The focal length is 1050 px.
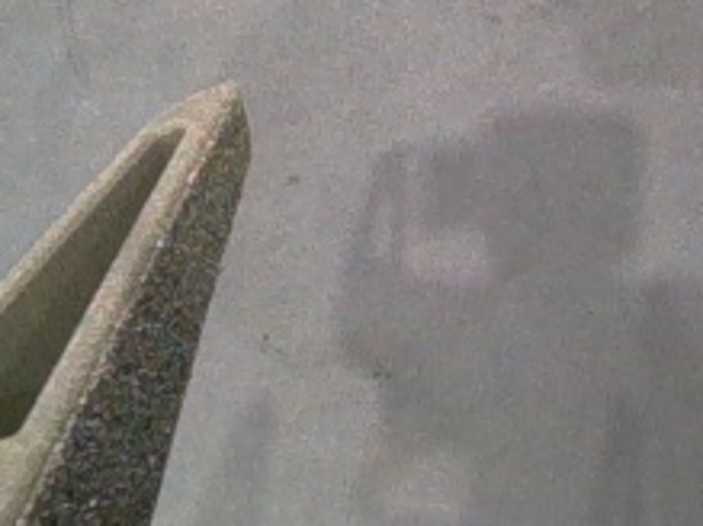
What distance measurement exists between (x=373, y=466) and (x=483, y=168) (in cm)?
8.9

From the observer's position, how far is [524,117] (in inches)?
10.91

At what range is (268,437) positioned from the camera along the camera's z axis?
1.002 feet

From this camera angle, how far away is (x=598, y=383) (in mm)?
284

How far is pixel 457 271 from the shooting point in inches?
11.32

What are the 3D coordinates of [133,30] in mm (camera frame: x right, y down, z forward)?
(-57, -64, 295)

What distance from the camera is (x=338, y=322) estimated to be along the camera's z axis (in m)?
0.296

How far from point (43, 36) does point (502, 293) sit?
0.143 meters

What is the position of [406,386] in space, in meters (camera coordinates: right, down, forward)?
(0.017, 0.034, 0.295)

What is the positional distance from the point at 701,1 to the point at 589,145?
0.049 metres

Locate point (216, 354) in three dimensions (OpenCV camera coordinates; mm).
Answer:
(-35, 24, 305)

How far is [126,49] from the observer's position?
29.6 cm

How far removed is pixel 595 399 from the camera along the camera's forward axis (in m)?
0.285

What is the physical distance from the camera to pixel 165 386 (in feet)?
0.346

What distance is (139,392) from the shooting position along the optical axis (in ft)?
0.323
